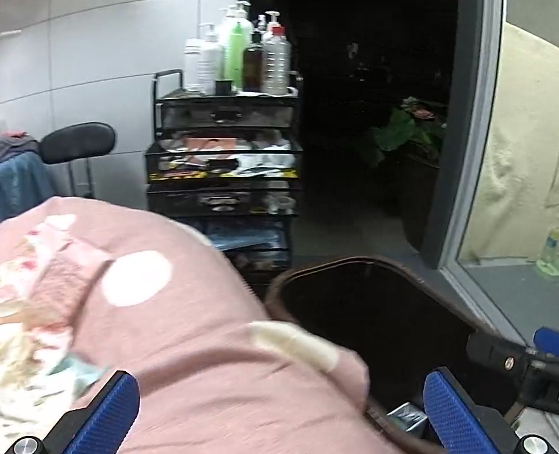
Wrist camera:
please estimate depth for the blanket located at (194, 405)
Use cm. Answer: 18.6
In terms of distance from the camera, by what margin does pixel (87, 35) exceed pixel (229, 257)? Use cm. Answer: 24.8
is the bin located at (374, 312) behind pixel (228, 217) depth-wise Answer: no
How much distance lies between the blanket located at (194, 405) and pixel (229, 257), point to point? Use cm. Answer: 62.6
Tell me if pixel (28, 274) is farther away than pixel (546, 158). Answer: no
